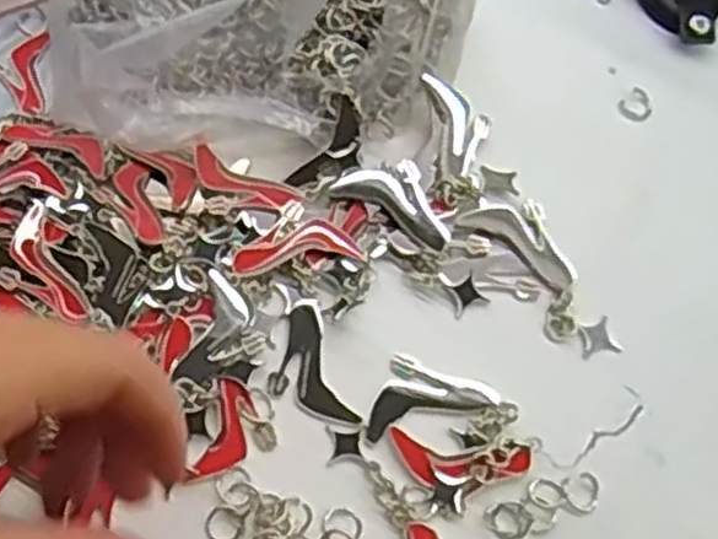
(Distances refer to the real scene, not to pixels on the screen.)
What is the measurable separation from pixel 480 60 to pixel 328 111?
0.255 feet

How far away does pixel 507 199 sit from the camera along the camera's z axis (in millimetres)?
367

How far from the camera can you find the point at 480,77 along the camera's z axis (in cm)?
39.2

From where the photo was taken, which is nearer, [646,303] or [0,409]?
[0,409]

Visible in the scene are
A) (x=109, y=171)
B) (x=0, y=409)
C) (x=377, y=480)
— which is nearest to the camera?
(x=0, y=409)

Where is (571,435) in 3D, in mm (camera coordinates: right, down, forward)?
(72, 57, 333)

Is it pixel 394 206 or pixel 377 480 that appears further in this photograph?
pixel 394 206

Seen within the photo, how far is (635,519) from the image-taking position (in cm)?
32.4

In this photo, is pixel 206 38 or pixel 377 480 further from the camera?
pixel 206 38

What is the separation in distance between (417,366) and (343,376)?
1.05 inches

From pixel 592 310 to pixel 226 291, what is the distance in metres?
0.13

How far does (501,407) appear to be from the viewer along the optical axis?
0.33 metres

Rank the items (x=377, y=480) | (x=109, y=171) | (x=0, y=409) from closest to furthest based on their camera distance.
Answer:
(x=0, y=409) → (x=377, y=480) → (x=109, y=171)

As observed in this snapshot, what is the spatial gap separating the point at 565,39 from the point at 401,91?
0.274 feet

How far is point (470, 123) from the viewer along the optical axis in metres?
0.38

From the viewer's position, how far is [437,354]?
1.110ft

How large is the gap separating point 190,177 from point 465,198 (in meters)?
0.10

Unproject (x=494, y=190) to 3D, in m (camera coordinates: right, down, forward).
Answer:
(0.051, -0.030, 0.369)

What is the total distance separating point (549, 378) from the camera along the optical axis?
13.48 inches

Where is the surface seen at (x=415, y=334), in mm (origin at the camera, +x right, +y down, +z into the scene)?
(20, 23, 340)

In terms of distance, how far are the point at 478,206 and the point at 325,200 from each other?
0.189 ft

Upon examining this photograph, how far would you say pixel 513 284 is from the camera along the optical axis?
1.164 ft

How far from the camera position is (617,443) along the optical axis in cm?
33.5
